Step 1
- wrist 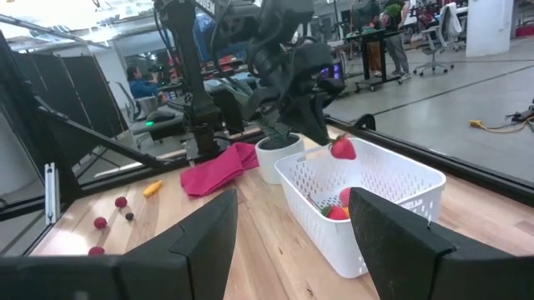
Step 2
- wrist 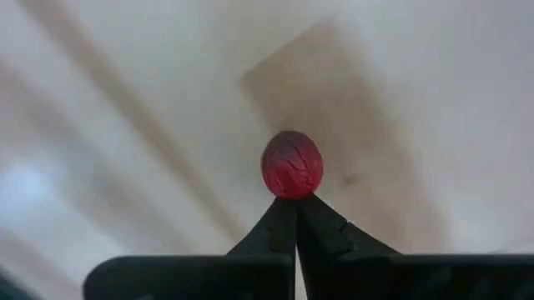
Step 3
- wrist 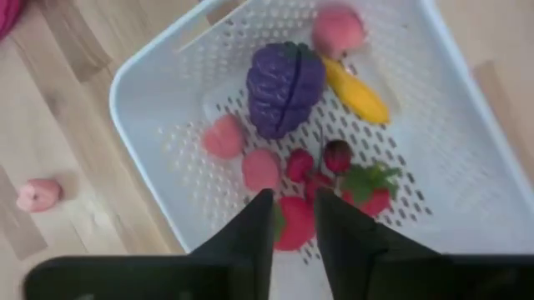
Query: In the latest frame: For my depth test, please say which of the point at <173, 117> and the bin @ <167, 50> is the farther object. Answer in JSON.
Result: {"result": "point at <173, 117>"}
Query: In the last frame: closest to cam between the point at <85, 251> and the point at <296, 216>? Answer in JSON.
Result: {"result": "point at <296, 216>"}
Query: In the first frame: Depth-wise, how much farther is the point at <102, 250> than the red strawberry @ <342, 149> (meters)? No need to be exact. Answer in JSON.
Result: {"result_m": 0.07}
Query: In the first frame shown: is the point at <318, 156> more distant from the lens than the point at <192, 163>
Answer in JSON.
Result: {"result": false}
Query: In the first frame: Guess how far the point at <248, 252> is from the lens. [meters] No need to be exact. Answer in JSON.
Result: {"result_m": 0.38}
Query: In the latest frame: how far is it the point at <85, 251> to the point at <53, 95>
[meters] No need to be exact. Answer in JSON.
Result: {"result_m": 0.15}
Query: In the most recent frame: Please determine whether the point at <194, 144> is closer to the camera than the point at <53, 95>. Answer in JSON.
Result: {"result": true}
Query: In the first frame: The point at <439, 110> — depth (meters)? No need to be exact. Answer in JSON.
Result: {"result_m": 3.24}
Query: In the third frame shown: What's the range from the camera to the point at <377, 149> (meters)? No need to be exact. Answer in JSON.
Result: {"result_m": 0.20}
